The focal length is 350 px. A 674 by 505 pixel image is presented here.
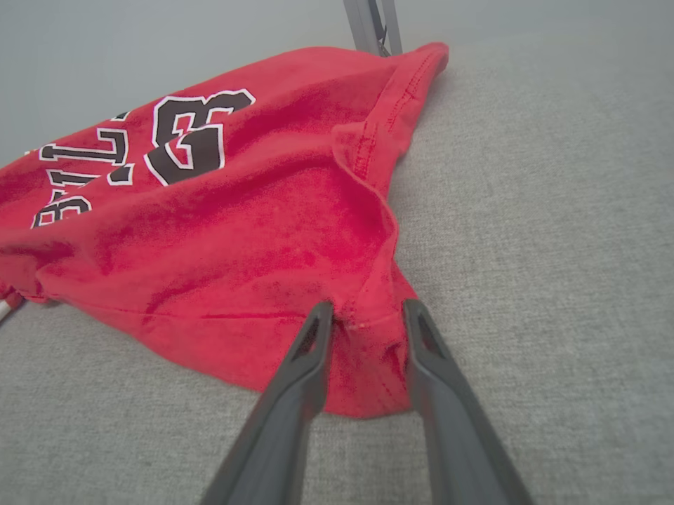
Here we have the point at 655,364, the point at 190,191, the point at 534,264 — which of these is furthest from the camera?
the point at 190,191

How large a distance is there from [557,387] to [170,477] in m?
0.122

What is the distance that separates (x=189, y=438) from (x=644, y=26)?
342 mm

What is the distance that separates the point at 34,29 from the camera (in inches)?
21.89

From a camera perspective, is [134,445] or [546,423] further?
[134,445]

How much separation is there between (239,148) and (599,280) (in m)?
0.185

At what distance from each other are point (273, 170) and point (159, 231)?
0.178 ft

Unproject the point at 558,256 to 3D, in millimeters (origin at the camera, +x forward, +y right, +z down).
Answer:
(116, 77, 1)

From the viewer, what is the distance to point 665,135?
136mm

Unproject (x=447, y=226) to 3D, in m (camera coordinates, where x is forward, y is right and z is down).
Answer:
(0.140, 0.045, -0.010)

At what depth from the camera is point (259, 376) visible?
0.115m

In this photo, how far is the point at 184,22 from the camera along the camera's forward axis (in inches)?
21.18

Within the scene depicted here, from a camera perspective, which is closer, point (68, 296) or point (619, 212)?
point (619, 212)

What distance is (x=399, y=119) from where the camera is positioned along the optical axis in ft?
0.606

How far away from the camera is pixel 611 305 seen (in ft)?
0.326

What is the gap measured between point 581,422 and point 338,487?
0.223ft

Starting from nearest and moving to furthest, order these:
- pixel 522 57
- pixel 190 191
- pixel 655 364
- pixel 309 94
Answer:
1. pixel 655 364
2. pixel 190 191
3. pixel 309 94
4. pixel 522 57

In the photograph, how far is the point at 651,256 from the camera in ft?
0.343

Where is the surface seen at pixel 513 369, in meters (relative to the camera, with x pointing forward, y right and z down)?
(0.098, 0.052, 0.035)

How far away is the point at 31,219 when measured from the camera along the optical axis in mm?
248

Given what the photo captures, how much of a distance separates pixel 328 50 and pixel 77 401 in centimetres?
23.4

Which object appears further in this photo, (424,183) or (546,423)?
(424,183)

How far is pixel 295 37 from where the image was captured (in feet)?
1.785
